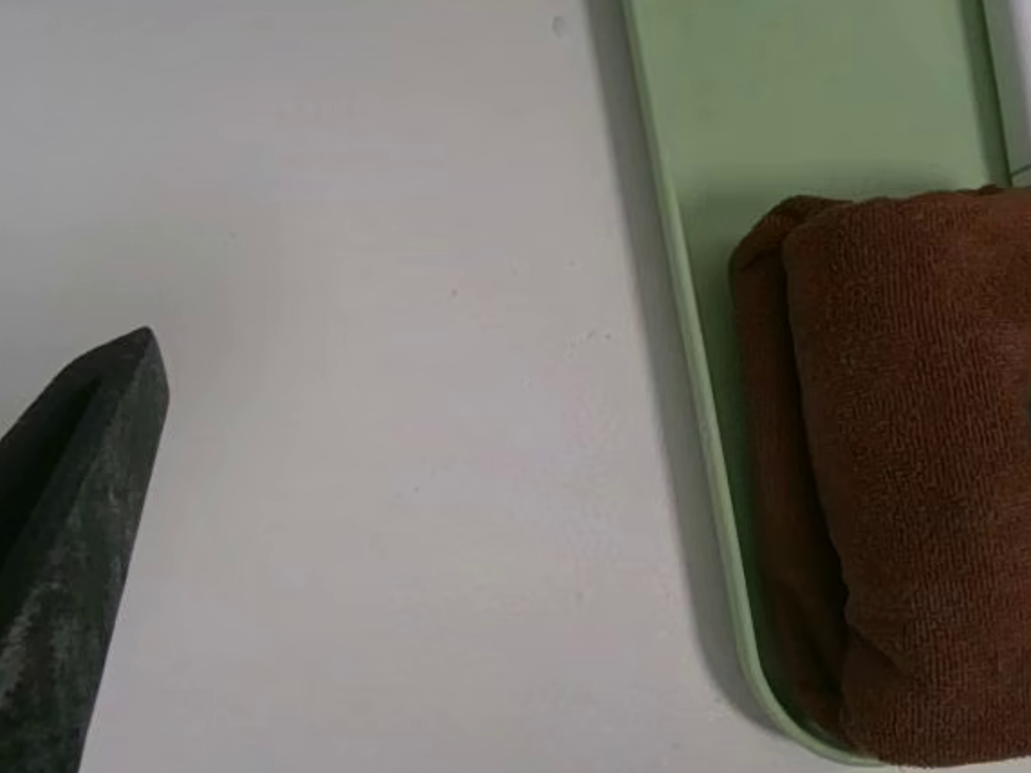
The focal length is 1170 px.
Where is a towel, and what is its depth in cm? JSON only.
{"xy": [938, 477], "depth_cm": 24.9}
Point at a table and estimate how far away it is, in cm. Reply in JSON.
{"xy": [73, 208], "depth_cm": 27.9}
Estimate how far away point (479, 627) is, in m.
0.29
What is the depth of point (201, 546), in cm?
27.7
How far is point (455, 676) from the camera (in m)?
0.28
